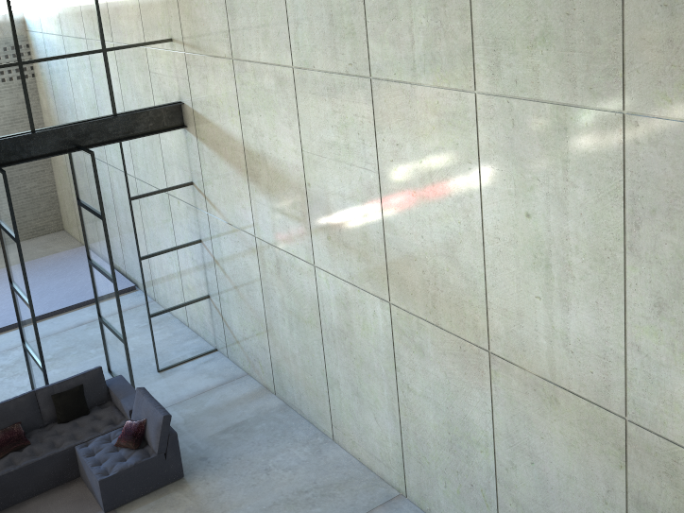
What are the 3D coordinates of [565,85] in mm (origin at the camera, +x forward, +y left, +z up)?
(5705, -1565, 1193)

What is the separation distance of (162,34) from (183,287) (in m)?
3.67

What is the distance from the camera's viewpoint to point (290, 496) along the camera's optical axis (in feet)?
31.1

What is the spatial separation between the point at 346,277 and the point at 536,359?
2703 mm

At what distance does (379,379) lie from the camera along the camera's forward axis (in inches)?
355

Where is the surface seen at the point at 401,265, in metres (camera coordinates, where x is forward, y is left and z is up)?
(8.06, -0.57, -0.08)

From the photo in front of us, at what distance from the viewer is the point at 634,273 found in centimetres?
573

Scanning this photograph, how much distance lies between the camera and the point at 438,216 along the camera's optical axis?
7.34m

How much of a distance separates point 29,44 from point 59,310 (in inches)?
230

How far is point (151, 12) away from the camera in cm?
1086

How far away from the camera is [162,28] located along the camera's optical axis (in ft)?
36.1

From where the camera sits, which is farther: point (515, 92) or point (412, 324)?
point (412, 324)

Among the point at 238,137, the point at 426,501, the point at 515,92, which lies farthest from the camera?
the point at 238,137

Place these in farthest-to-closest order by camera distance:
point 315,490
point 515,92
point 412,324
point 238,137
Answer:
point 238,137 → point 315,490 → point 412,324 → point 515,92

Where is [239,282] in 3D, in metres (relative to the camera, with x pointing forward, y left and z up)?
(11.43, 1.40, -0.34)

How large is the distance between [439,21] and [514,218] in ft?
5.58

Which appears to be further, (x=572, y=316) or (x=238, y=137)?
(x=238, y=137)

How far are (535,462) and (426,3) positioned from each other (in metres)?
3.95

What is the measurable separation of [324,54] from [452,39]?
193cm

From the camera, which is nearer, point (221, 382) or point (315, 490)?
point (315, 490)

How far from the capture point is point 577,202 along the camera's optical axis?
595 cm

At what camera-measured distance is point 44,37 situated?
10179 mm

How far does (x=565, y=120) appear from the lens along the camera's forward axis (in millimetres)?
5805
